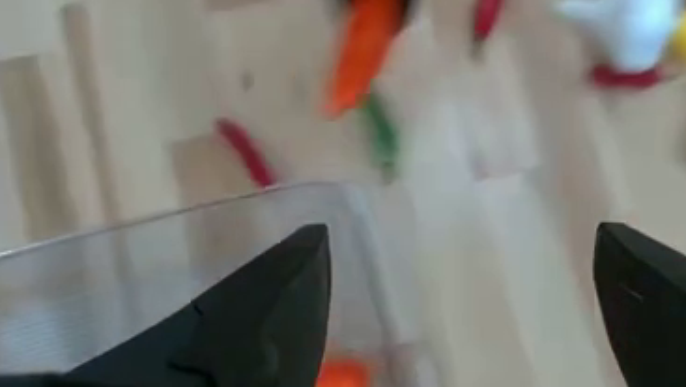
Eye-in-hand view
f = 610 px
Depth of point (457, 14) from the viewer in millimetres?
approx. 379 millimetres

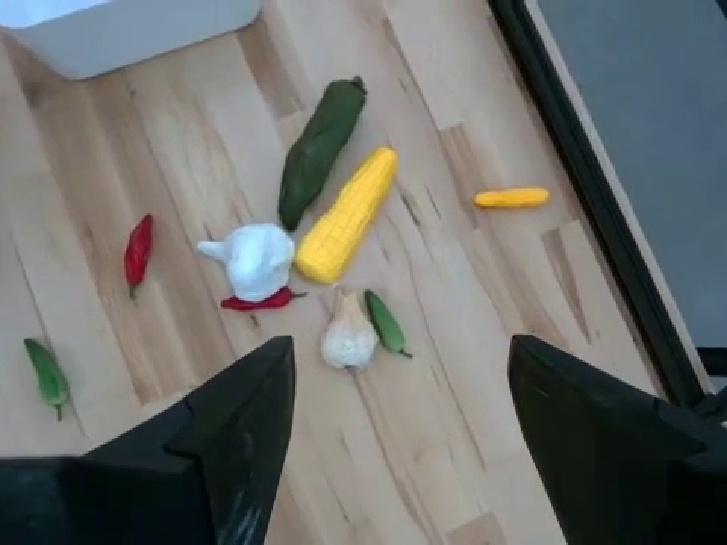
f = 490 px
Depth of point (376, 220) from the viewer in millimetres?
approx. 411 millimetres

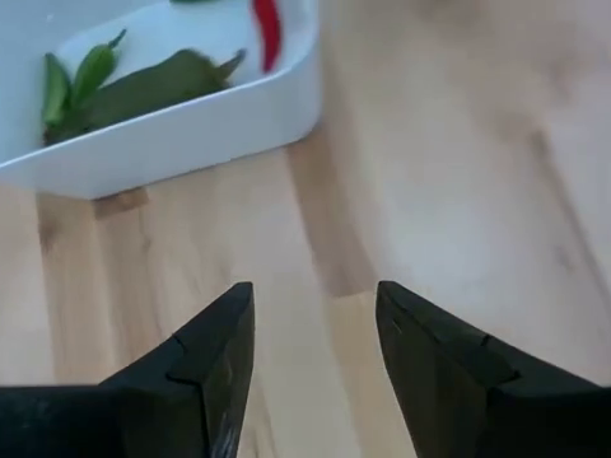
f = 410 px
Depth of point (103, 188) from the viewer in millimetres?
approx. 244 millimetres

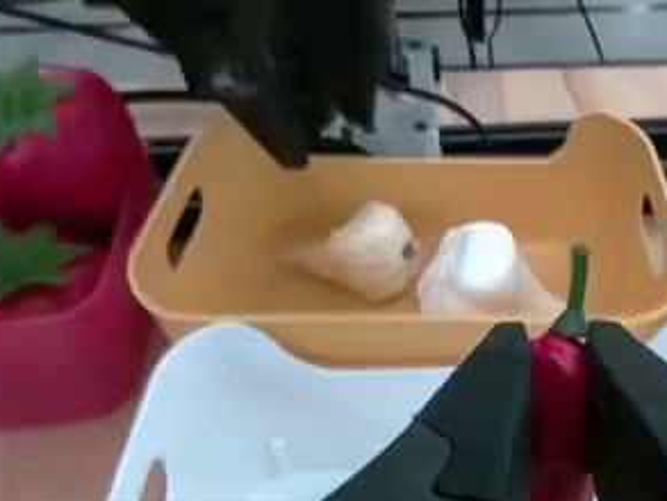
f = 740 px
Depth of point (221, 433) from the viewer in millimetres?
approx. 269 millimetres

